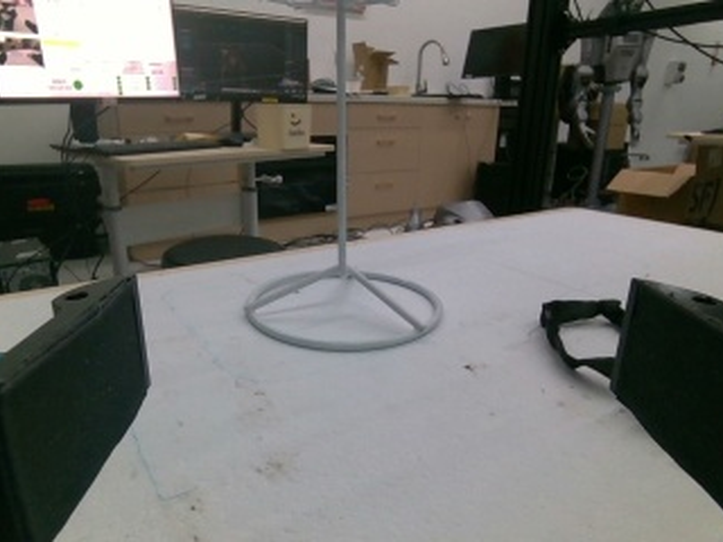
The depth of the spot at pixel (376,443) is 0.21 metres.
Measured from the camera, the spot at pixel (629,147) is 3.80 metres away.
Looking through the camera, the spot at pixel (516,150) is about 1.55 metres away.
The actual distance between the spot at pixel (240,59) and the spot at pixel (376,443) is close to 1.91 metres.
In this image, the depth of the spot at pixel (640,48) is roughly 3.26 metres.
From the spot at pixel (441,348) to the spot at pixel (640,48) it is 3.74 metres.
